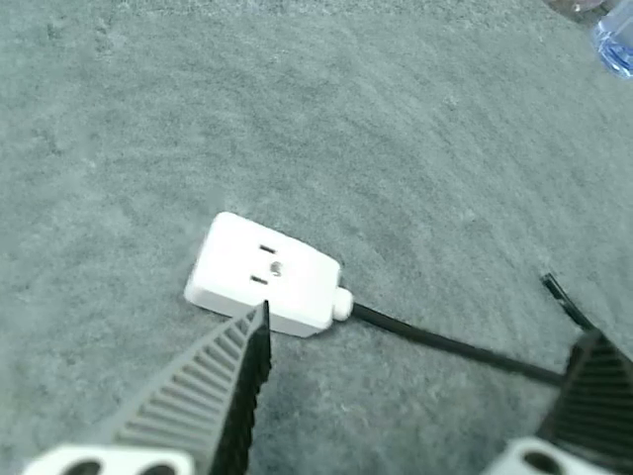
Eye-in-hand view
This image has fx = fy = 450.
<question>Given 0.4 m, is pixel (393, 246) nearer the camera than that?</question>
<answer>yes</answer>
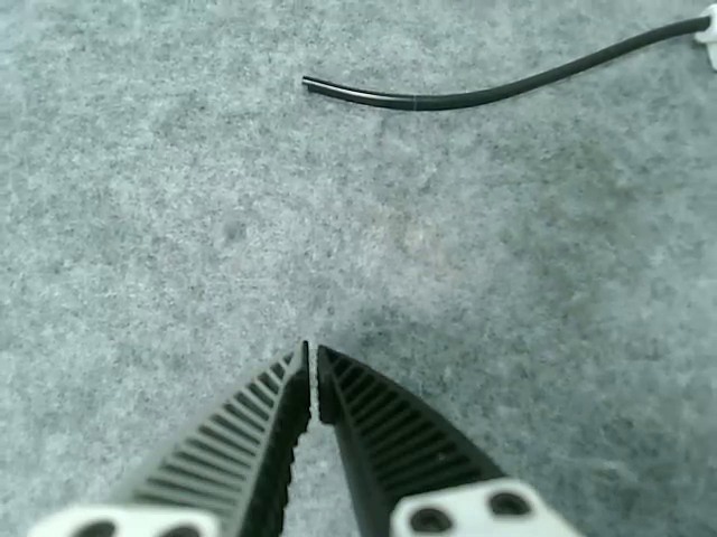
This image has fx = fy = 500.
<question>Given 0.3 m, is pixel (359, 180) nearer the camera than that?</question>
<answer>yes</answer>
